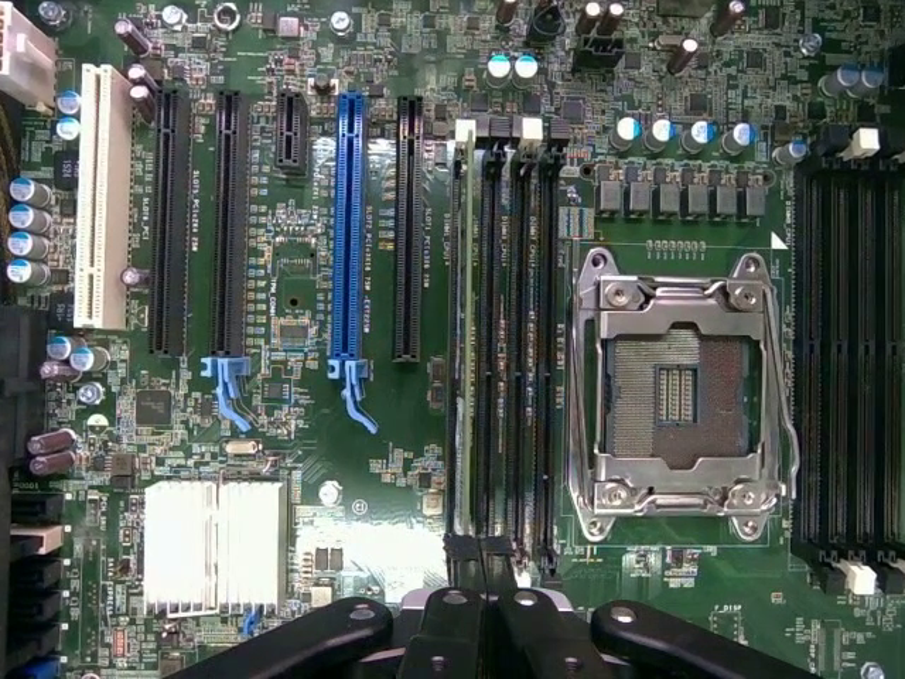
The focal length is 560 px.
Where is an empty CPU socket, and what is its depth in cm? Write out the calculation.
Position in the image: (679, 382)
Endpoints: (677, 278), (679, 513)
Span in the image = √((679 − 677)² + (513 − 278)²) = 235 px
Real span ≈ 8.3 cm
Distance = focal length × real span ÷ span in the image = 560 × 8.3 ÷ 235 = 19.8 cm
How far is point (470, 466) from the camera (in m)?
0.194
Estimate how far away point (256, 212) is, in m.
0.196
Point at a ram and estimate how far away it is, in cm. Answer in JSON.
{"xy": [464, 324], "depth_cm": 19.4}
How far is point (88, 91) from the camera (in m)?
0.180
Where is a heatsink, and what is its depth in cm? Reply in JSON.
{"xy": [214, 546], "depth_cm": 18.4}
